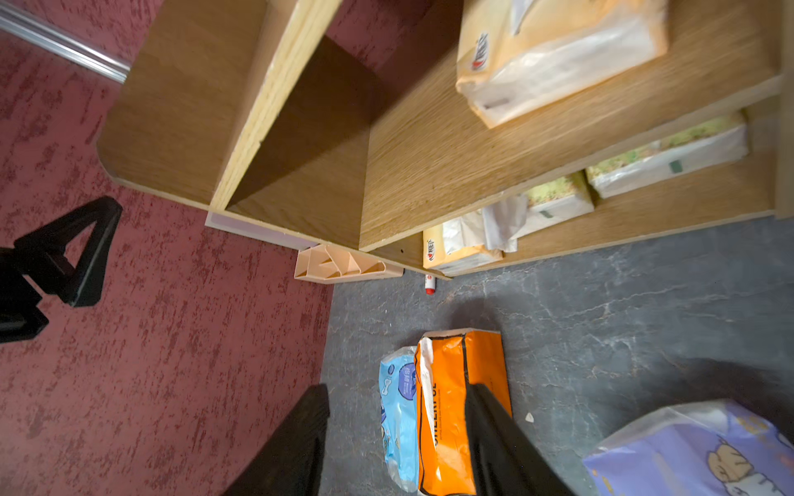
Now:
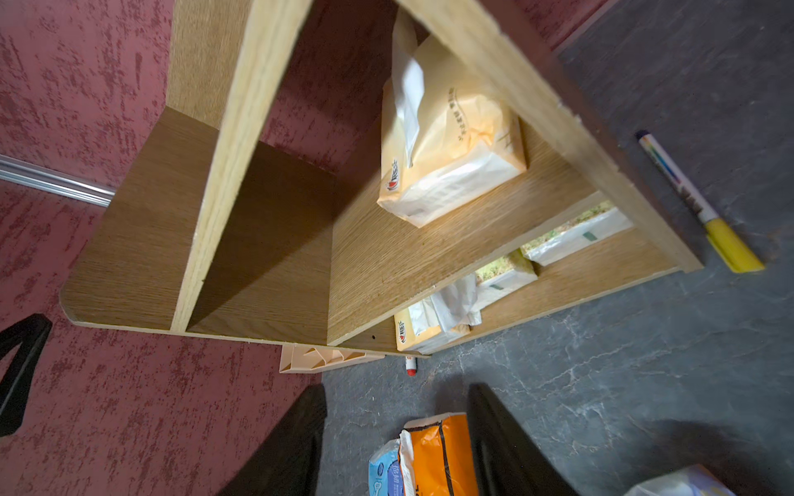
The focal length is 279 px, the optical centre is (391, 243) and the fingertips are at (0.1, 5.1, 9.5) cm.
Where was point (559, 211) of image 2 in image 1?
[707, 103]
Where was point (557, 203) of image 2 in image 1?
[706, 94]
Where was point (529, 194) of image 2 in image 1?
[663, 84]
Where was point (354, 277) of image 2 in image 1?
[395, 184]
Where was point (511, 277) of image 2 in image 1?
[568, 205]
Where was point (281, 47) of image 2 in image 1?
out of view
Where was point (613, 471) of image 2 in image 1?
[631, 395]
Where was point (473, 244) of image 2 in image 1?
[565, 146]
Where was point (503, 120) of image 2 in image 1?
out of view
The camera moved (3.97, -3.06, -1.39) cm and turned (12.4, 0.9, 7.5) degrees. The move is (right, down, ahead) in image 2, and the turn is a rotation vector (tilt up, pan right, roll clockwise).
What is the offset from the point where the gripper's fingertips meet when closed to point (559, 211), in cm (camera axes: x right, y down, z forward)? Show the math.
Match in image 1: (707, 103)
Lens distortion: small
With the camera's turn undone = (707, 103) rotated by (-12.4, -0.9, -7.5) degrees = (655, 139)
Disparity in x = 655 - 559 = 96 px
Pixels from centre = 655 - 391 = 264 px
Depth = (focal length × move right - pixels from centre × move ahead) / disparity = (279 × 3.97 - 264 × (-1.39)) / 96 = (1107.63 - (-366.96)) / 96 = 1474.59 / 96 = 15.4 cm
Right of the camera ≈ 9.3 cm
Down from the camera ≈ -1.6 cm
Offset = (right, down, depth) - fingertips = (9.3, -1.6, 15.4) - (0.1, 5.1, 9.5) = (9.2, -6.7, 5.9) cm
Is that point where the fingertips would close? no
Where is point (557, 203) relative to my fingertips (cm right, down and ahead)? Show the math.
Match in image 1: (706, 94)
Lens distortion: small
With the camera's turn undone = (706, 94) rotated by (-12.4, -0.9, -7.5) degrees = (651, 132)
Disparity in x = 651 - 557 = 94 px
Pixels from centre = 651 - 391 = 260 px
Depth = (focal length × move right - pixels from centre × move ahead) / disparity = (279 × 3.97 - 260 × (-1.39)) / 94 = (1107.63 - (-361.4)) / 94 = 1469.03 / 94 = 15.6 cm
Right of the camera = (x - centre x) × depth / focal length = (557 - 391) × 15.6 / 279 = 9.3 cm
Down from the camera = (y - centre y) × depth / focal length = (203 - 243) × 15.6 / 279 = -2.2 cm
Offset = (right, down, depth) - fingertips = (9.3, -2.2, 15.6) - (0.1, 5.1, 9.5) = (9.2, -7.3, 6.1) cm
Is that point where the fingertips would close? no
